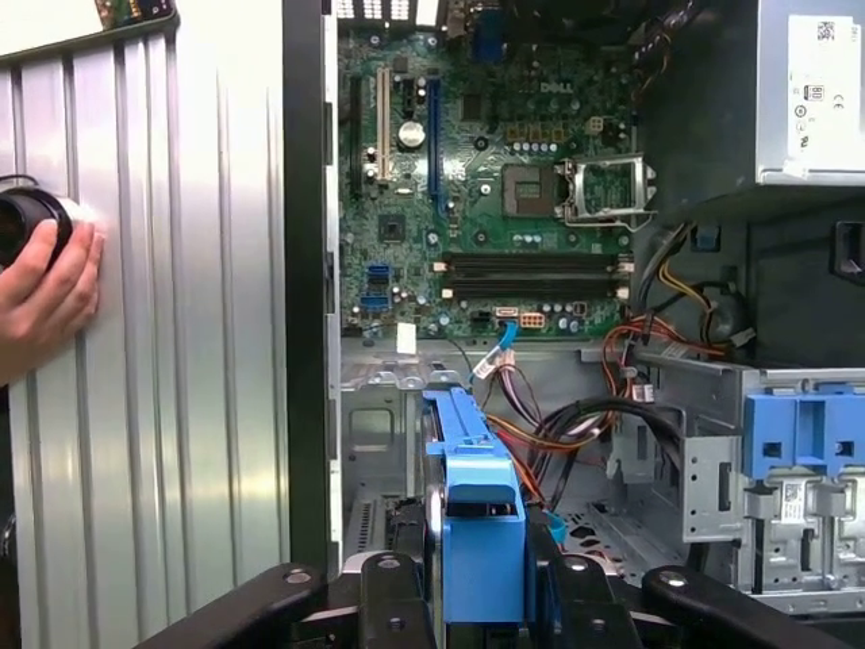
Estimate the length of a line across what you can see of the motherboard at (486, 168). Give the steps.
Actual size ~ 22.7 cm
Endpoints: (485, 335), (487, 44)
Size in pixels = sqrt((487 - 485)**2 + (335 - 44)**2) = 291 px
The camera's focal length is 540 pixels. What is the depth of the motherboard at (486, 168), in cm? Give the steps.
Depth = focal length * actual size / size in pixels = 540 * 22.7 / 291 = 42.1 cm
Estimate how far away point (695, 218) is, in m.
0.413
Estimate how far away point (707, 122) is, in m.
0.344
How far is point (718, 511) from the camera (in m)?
0.301
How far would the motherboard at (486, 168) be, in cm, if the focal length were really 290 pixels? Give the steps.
Depth = focal length * actual size / size in pixels = 290 * 22.7 / 291 = 22.6 cm
